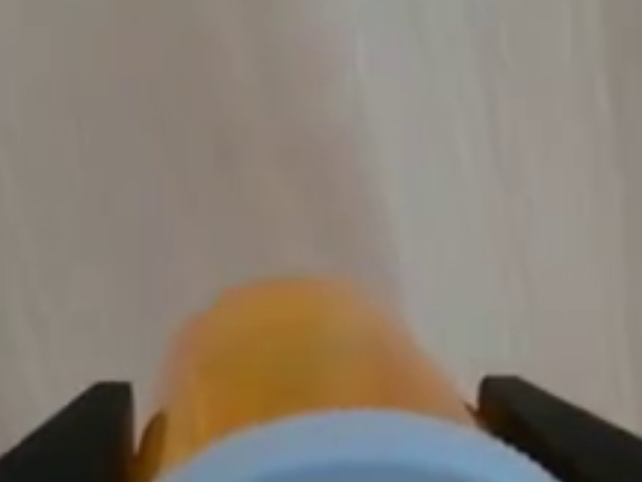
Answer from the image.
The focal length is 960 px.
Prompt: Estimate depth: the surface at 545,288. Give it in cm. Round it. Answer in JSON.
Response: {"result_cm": 24}

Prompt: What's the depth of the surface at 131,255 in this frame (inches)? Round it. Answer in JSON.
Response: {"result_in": 9}

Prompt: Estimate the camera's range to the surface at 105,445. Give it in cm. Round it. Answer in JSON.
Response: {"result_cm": 9}

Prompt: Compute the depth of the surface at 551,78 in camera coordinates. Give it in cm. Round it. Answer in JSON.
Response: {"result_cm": 23}

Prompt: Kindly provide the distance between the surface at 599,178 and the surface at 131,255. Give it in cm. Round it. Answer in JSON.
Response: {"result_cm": 11}

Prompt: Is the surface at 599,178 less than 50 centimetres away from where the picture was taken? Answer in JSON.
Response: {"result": true}

